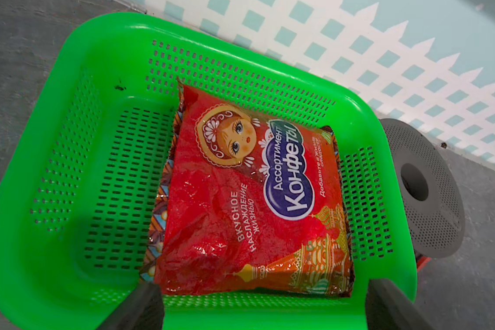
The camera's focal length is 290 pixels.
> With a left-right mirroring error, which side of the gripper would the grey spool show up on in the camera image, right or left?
left
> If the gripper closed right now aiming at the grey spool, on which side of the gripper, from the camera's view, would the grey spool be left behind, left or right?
right
